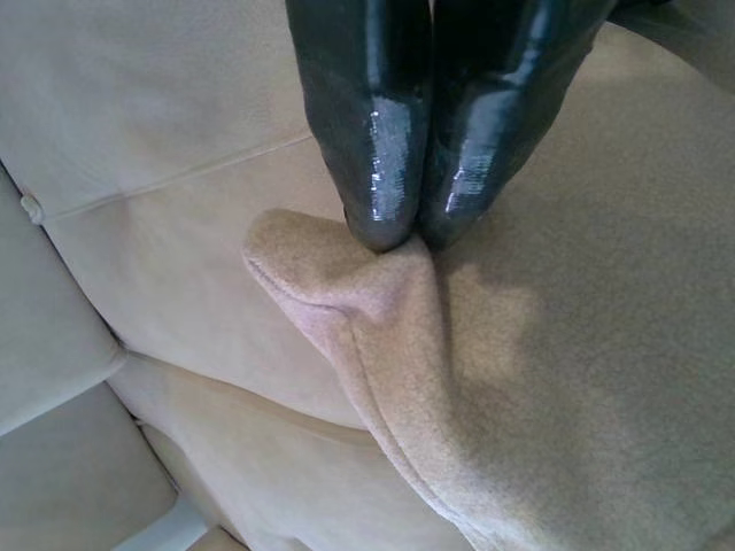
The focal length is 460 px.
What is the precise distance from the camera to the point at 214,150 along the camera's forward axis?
324 mm

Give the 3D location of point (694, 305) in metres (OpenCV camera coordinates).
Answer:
(0.069, 0.006, 0.096)

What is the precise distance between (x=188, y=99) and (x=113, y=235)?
10.61 inches

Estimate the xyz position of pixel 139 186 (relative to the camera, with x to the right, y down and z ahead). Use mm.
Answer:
(-206, -84, 413)

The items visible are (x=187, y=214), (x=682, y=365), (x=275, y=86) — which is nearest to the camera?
(x=682, y=365)

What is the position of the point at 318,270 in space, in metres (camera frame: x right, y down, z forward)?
(-0.010, -0.002, 0.097)

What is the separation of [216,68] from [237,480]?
57.4cm

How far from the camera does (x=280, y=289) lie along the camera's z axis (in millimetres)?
107

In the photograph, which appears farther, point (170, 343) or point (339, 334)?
point (170, 343)

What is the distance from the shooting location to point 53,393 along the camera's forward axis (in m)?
0.718

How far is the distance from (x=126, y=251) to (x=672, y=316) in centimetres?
53.3

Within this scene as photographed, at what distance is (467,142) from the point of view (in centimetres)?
6.1

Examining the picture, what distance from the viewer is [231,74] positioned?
0.282 m

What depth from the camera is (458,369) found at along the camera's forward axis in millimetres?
93

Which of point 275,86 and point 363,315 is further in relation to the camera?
point 275,86

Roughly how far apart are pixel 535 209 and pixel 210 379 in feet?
1.801

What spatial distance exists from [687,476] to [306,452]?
17.35 inches

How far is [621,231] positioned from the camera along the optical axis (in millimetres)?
102

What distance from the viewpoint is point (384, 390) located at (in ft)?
0.308

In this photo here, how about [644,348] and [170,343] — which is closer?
[644,348]

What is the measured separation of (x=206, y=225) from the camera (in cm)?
37.8

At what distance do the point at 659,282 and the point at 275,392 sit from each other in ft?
1.371

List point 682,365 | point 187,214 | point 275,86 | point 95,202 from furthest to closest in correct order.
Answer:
point 95,202 → point 187,214 → point 275,86 → point 682,365
